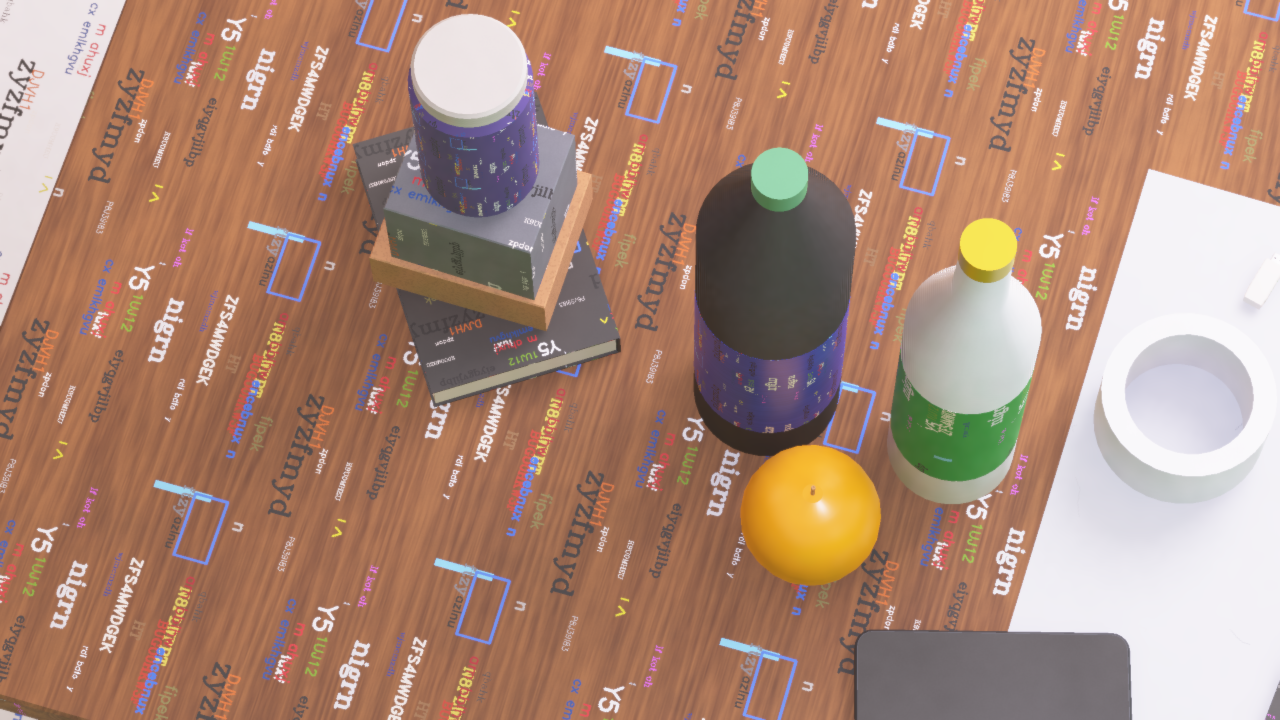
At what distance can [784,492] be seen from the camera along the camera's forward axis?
2.227 m

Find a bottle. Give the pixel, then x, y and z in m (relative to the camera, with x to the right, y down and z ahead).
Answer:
(964, 371), at (0.178, 0.006, 2.119)

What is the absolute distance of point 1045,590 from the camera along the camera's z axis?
2281 millimetres

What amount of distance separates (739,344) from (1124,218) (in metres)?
0.329

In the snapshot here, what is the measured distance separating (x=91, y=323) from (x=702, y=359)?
38.7 cm

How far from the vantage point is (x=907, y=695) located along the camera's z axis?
2.249 meters

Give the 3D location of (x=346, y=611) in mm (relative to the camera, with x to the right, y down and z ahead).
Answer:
(-173, 148, 2280)

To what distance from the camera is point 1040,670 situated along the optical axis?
225.4cm

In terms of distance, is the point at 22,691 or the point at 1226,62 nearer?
the point at 22,691

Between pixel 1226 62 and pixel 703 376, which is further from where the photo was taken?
pixel 1226 62

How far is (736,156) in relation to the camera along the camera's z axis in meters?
2.387

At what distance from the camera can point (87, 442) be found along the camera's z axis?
7.614 ft

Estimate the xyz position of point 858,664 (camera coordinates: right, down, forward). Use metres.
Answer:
(0.127, 0.178, 2.256)

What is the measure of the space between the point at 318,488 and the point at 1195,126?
1.919 feet

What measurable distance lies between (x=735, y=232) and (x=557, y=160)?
196mm

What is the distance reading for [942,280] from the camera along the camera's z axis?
2115 mm

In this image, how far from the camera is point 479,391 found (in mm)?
2330
